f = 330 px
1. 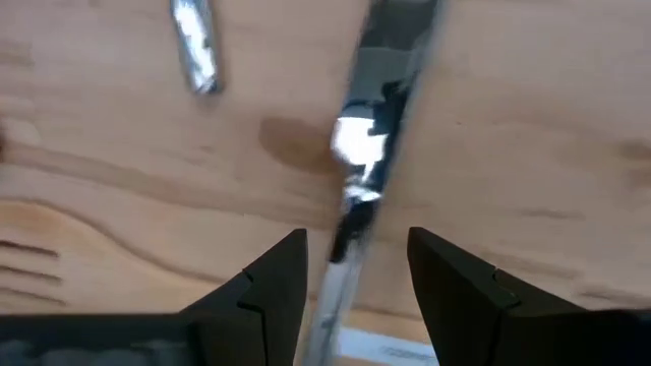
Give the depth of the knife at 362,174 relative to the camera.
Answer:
0.104 m
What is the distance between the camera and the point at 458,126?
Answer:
0.103 m
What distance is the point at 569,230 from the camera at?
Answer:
0.106 m
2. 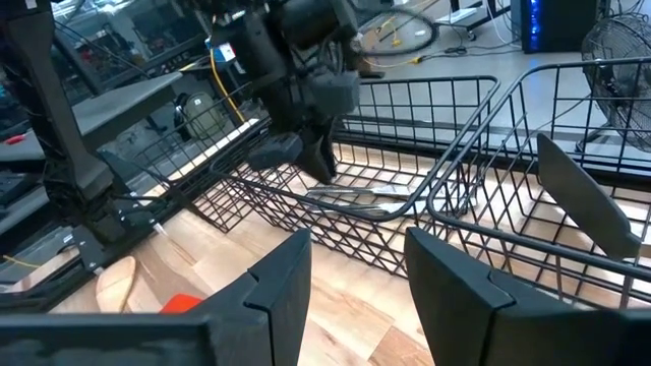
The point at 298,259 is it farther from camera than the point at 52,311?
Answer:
no
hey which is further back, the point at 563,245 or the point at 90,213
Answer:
the point at 90,213
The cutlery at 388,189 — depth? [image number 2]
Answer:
0.445 m
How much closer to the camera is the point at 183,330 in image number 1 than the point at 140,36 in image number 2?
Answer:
3.186 m
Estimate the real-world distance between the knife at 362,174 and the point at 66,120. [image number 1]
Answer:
0.120 m
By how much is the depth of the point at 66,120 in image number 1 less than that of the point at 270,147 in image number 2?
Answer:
0.201 m
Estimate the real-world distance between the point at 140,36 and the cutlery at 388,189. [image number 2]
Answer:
3.705 m
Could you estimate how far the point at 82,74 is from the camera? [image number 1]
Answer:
0.122 m
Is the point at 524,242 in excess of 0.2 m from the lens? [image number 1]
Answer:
no
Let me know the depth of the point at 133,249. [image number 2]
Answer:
0.561 m
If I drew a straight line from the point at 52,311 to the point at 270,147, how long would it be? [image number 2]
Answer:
0.469 m
